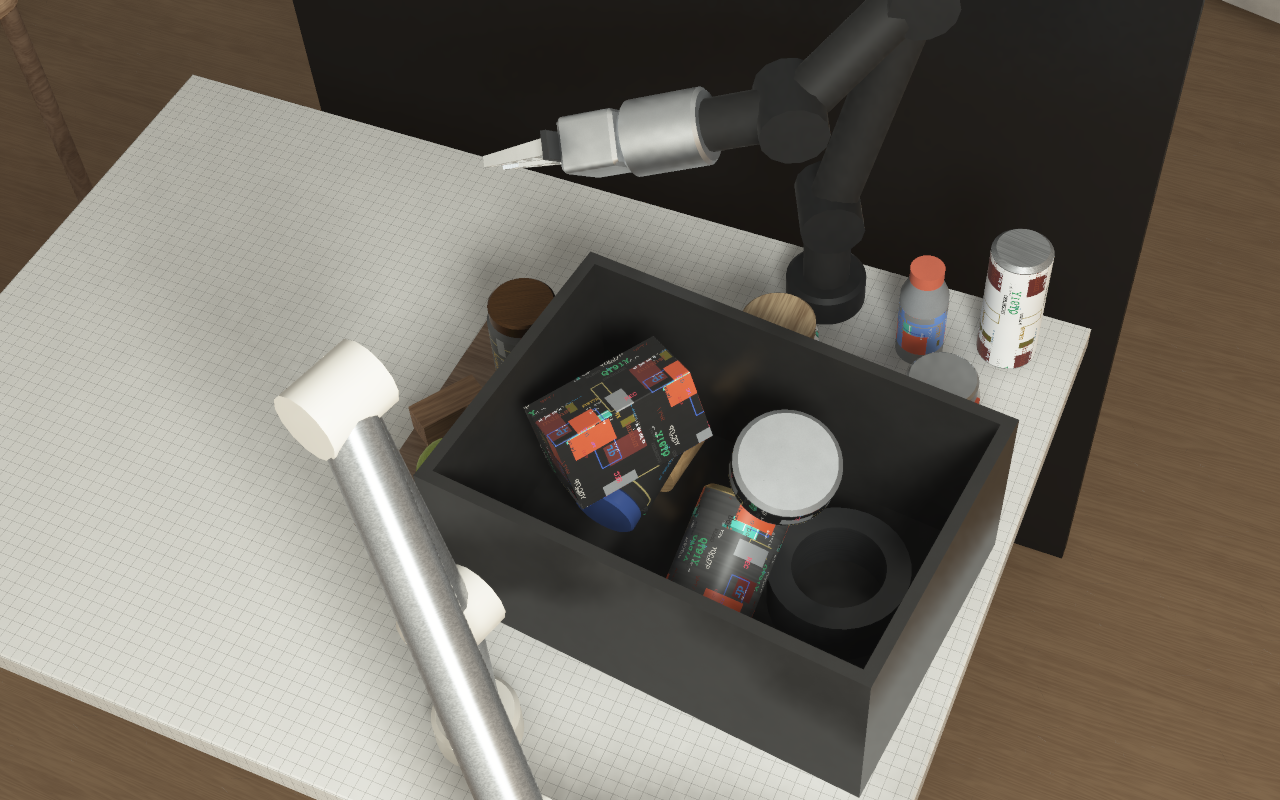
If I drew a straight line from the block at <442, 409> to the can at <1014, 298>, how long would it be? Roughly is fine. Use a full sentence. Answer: The distance from the block at <442, 409> to the can at <1014, 298> is 0.5 meters.
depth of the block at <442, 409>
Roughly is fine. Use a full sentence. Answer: The camera sees the block at <442, 409> at a depth of 1.5 meters.
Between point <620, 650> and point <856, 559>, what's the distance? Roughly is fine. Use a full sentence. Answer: The real-world distance between point <620, 650> and point <856, 559> is approximately 0.2 meters.
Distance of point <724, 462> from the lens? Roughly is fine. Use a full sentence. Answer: Along the camera's viewing axis, point <724, 462> is 1.5 meters out.
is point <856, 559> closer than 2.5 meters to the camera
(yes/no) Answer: yes
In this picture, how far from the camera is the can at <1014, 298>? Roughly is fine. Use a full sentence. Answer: From the viewpoint of this photo, the can at <1014, 298> is 1.5 meters away.
